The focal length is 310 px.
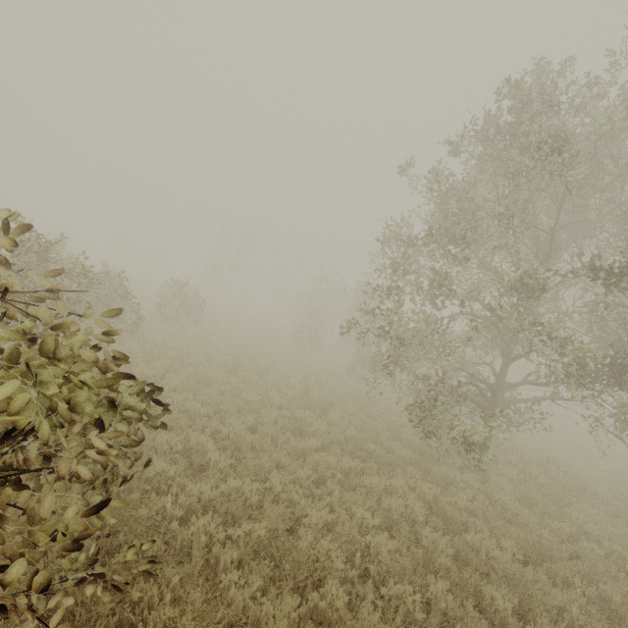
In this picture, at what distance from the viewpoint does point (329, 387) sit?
1375 centimetres

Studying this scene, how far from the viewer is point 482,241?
32.7 feet

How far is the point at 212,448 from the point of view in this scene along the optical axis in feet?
20.4

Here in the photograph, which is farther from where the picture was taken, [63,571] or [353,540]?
[353,540]

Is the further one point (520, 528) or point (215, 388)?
point (215, 388)

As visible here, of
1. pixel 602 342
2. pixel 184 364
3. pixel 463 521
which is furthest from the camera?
pixel 184 364

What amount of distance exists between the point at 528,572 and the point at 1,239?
8059mm

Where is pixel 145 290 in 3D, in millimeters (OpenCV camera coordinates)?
(-14537, -1992, 27125)

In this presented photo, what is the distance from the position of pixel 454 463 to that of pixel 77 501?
10865mm

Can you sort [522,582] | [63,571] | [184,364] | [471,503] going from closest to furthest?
[63,571] < [522,582] < [471,503] < [184,364]

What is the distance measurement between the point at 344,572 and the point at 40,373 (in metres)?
4.99

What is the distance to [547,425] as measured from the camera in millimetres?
21172

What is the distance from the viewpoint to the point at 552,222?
9617mm

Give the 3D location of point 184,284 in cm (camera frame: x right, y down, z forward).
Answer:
(-763, -177, 1858)

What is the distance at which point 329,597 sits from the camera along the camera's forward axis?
4.06 meters

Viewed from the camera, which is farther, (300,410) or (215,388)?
(215,388)

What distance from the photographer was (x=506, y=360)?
1013cm

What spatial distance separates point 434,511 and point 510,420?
6.96 m

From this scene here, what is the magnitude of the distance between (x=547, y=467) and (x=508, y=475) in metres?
3.08

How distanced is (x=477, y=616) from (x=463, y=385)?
5.83 m

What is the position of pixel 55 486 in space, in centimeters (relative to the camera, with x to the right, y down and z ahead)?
(-187, 124, 227)

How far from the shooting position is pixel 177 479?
5574 millimetres
